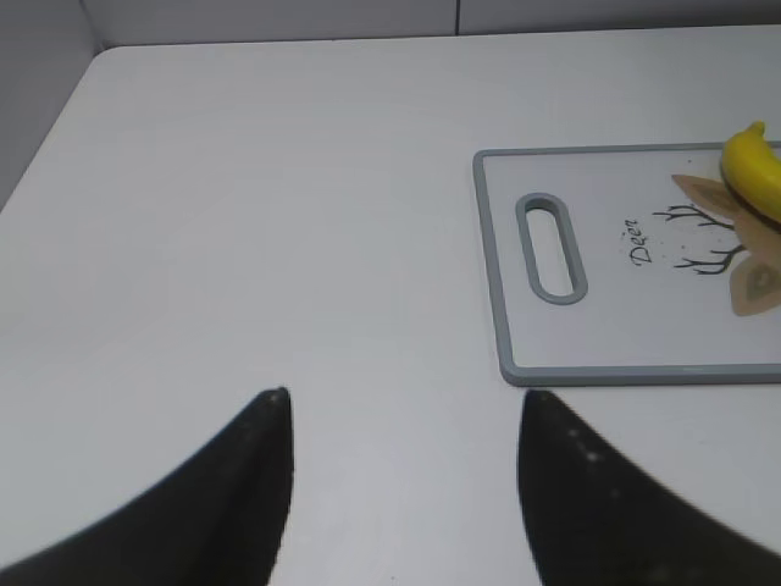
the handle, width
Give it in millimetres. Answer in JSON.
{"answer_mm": 39}

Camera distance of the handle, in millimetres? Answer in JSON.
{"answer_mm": 474}

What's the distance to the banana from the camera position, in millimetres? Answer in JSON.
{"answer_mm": 454}

